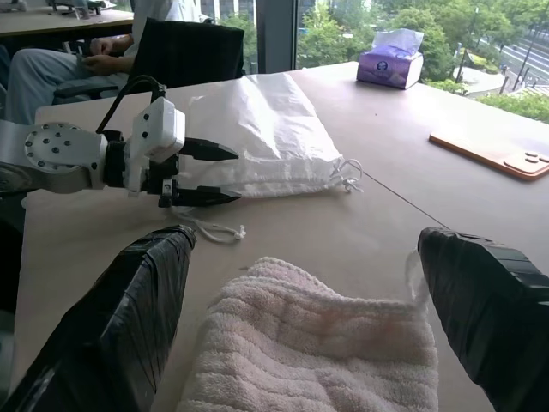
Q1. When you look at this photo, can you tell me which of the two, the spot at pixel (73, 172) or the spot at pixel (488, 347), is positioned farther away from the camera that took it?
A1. The spot at pixel (73, 172)

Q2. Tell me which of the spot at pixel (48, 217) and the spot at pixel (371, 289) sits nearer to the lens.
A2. The spot at pixel (371, 289)

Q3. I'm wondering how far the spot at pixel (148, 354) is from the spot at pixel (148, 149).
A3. Around 249 millimetres

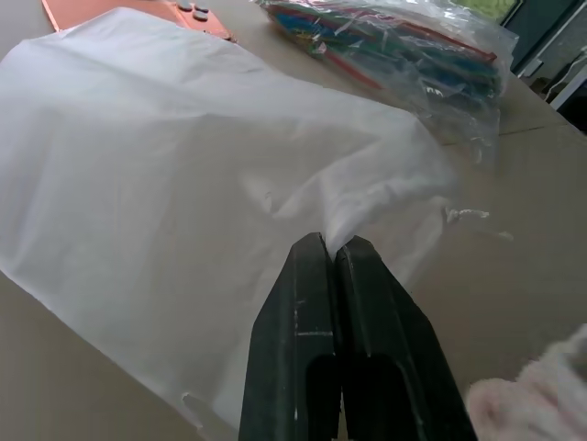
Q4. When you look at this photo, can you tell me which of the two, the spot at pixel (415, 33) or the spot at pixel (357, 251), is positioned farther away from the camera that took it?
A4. The spot at pixel (415, 33)

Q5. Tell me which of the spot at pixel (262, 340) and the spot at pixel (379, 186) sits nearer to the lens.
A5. The spot at pixel (262, 340)

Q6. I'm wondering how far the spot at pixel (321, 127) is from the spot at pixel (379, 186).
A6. Around 39 millimetres

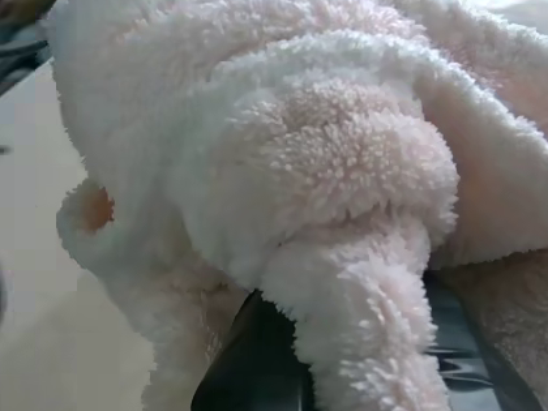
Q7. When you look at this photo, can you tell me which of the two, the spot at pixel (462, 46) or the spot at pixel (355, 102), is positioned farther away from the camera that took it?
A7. The spot at pixel (462, 46)

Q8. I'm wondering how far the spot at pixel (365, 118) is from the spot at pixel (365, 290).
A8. Around 21 millimetres

